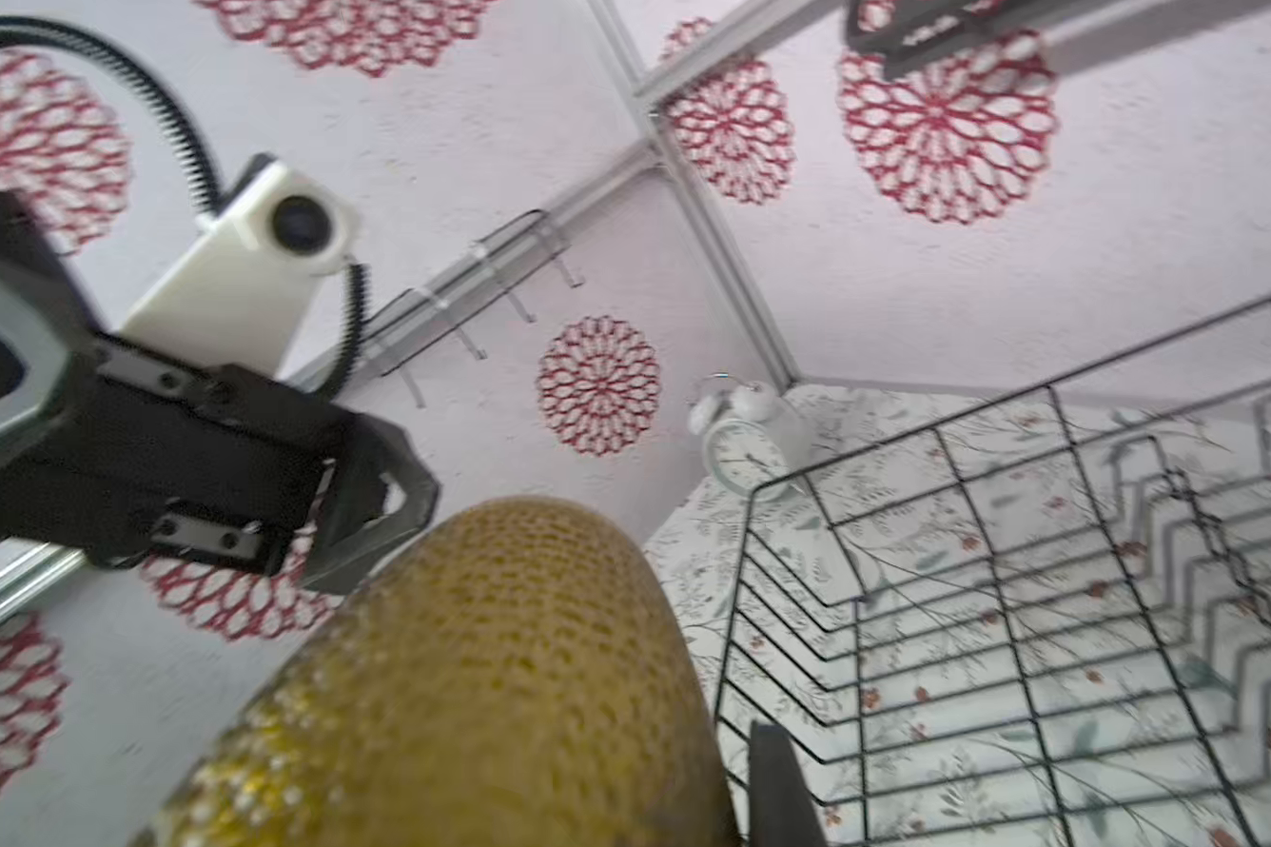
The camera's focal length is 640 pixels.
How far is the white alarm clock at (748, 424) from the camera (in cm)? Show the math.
True size: about 10.9 cm
Endpoints: (702, 449), (788, 403)
Size in pixels = sqrt((788 - 702)^2 + (449 - 403)^2) = 98 px
Depth = focal length * true size / size in pixels = 640 * 10.9 / 98 = 71.2 cm
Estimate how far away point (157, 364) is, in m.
0.213
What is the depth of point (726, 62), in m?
0.699
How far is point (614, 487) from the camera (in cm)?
85.6
